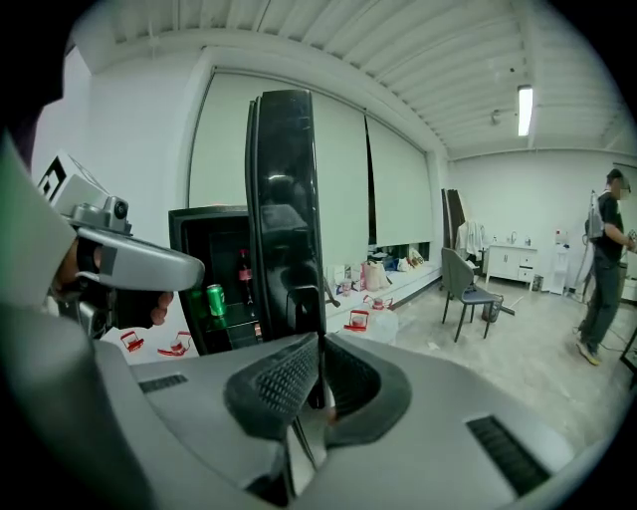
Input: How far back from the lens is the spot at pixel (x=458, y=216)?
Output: The distance from the camera to the spot at pixel (x=458, y=216) is 2.13 meters.
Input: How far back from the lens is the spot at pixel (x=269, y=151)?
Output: The distance from the camera to the spot at pixel (x=269, y=151) is 0.09 meters.
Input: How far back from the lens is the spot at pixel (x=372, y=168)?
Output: The distance from the camera to the spot at pixel (x=372, y=168) is 1.59 meters.
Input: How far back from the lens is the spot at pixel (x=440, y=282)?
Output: The distance from the camera to the spot at pixel (x=440, y=282) is 2.38 meters.
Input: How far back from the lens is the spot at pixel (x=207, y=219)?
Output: The distance from the camera to the spot at pixel (x=207, y=219) is 0.37 meters.
